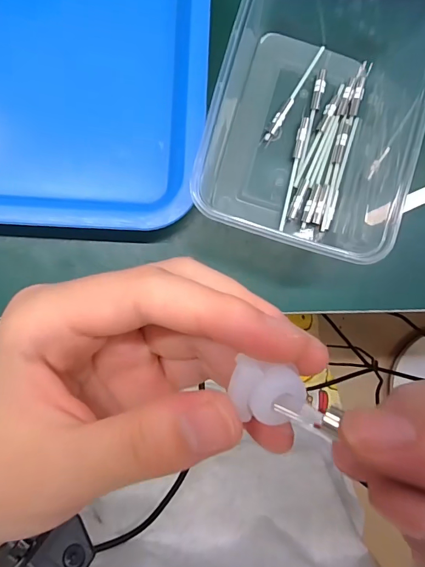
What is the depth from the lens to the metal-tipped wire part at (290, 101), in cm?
27.0
